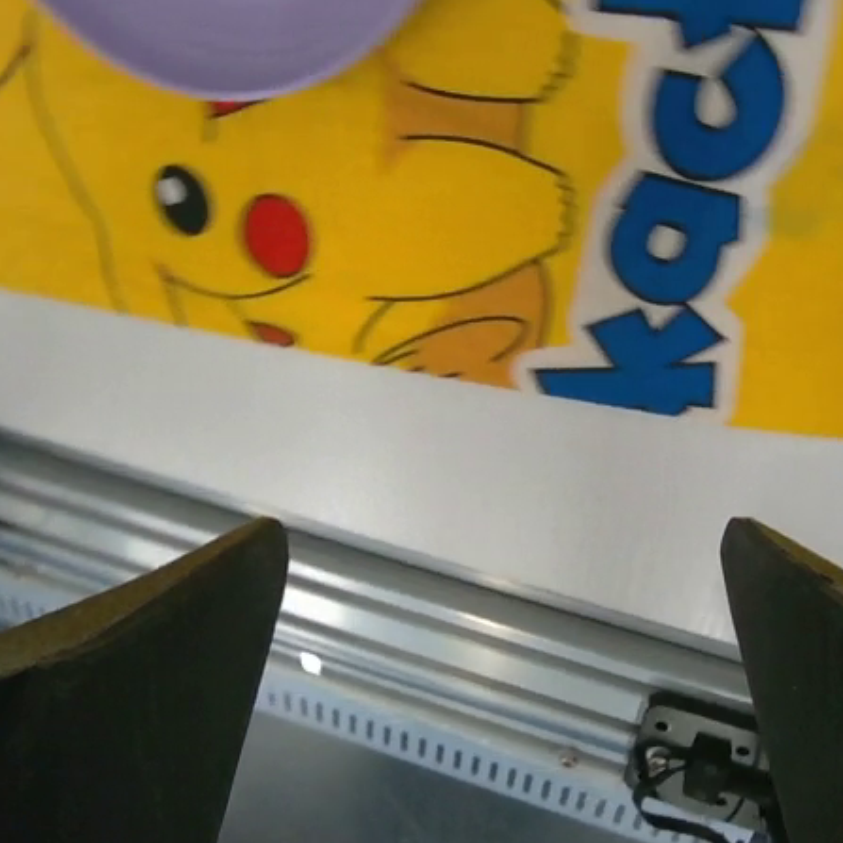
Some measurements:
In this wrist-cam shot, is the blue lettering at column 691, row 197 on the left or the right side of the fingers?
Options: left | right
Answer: right
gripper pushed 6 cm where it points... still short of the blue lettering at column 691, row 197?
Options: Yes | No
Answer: Yes
